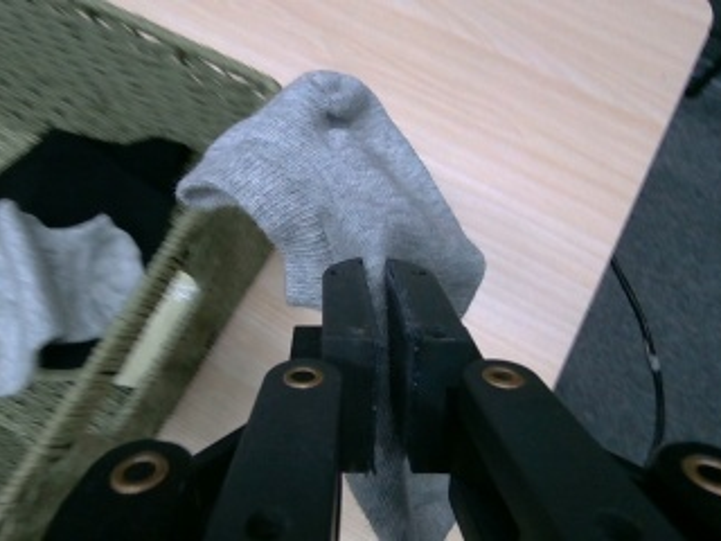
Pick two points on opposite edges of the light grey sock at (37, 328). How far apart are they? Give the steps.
Real span ≈ 9.0 cm
Opposite edges: (18, 390), (71, 227)
Span in pixels = √((71 - 18)² + (390 - 227)²) = 171 px
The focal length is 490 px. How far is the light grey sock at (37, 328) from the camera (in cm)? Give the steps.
Distance from the camera = focal length × real span / span in pixels = 490 × 9.0 / 171 = 25.8 cm
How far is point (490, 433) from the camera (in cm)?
6.2
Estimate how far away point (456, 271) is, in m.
0.151
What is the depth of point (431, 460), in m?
0.082
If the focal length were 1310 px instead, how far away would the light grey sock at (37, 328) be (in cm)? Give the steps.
Distance from the camera = focal length × real span / span in pixels = 1310 × 9.0 / 171 = 68.9 cm
